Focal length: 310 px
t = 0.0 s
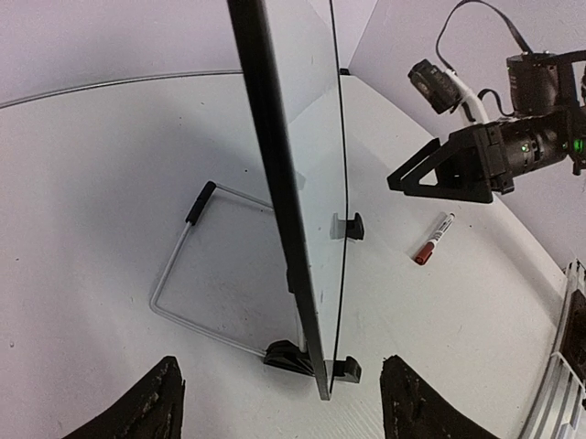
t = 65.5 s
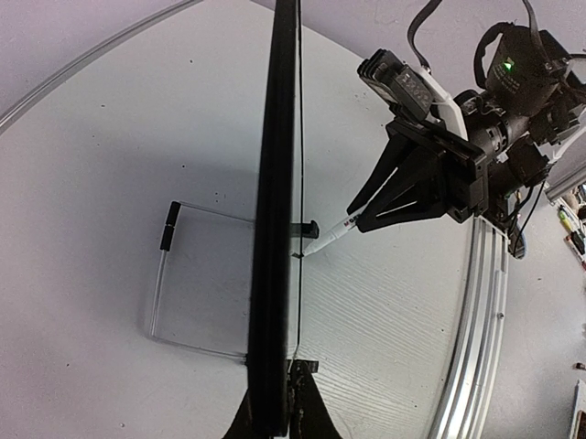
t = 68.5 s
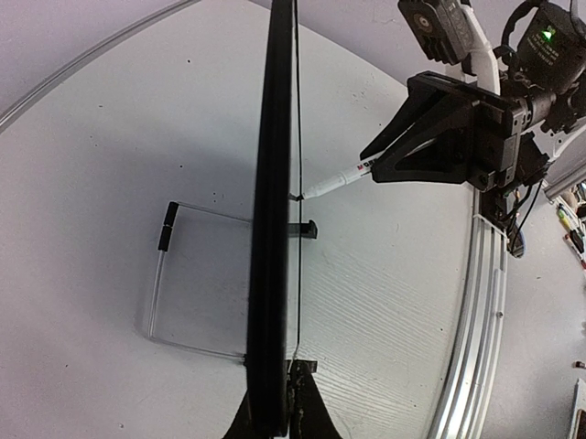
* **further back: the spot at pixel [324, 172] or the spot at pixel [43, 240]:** the spot at pixel [324, 172]
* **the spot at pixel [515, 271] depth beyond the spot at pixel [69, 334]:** 21.9 cm
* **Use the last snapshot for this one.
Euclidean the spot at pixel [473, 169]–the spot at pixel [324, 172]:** 24.8 cm
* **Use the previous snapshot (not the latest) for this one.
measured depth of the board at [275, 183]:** 5.1 cm
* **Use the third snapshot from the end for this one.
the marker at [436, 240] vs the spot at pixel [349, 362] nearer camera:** the spot at pixel [349, 362]
